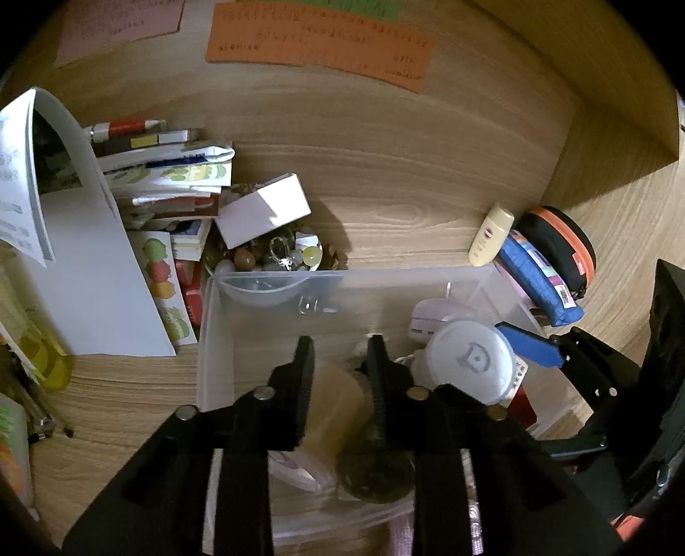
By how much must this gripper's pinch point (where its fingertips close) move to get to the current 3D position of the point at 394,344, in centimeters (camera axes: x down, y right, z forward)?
(2.8, 4.8, 10.8)

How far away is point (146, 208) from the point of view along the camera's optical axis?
11.8cm

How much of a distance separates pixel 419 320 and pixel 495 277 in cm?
9.7

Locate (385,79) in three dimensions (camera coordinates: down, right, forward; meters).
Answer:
(-0.189, 0.040, 0.198)

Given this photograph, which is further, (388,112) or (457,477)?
(388,112)

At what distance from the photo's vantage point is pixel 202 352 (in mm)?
122

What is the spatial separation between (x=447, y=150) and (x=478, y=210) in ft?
0.407

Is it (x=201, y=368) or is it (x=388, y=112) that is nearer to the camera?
(x=201, y=368)

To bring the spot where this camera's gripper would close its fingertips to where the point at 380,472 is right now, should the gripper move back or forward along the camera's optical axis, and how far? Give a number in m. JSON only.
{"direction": "back", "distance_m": 0.035}

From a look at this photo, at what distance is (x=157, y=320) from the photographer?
0.512 ft

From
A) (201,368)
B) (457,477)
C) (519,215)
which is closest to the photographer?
(457,477)

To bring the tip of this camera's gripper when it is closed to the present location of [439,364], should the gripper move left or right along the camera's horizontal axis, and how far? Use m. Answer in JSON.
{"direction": "right", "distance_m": 0.057}

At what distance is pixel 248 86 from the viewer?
0.564 ft

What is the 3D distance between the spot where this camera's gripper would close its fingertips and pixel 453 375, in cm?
6.9

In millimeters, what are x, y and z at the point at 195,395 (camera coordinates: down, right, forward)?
(92, -114, 164)

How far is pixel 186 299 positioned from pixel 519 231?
464 mm

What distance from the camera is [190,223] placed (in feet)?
0.512

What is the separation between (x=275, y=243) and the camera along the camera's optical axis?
0.209 m

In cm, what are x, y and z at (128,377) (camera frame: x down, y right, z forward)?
(8.4, -17.9, 15.3)

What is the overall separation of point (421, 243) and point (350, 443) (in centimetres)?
30.2

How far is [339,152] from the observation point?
0.242 meters

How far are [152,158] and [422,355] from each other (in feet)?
0.725

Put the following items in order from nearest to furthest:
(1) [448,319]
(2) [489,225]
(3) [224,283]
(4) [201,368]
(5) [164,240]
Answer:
(4) [201,368]
(5) [164,240]
(3) [224,283]
(1) [448,319]
(2) [489,225]

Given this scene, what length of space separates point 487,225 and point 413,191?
134 mm

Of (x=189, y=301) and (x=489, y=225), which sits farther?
(x=489, y=225)

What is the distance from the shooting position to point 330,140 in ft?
0.760

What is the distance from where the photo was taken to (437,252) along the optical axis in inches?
14.92
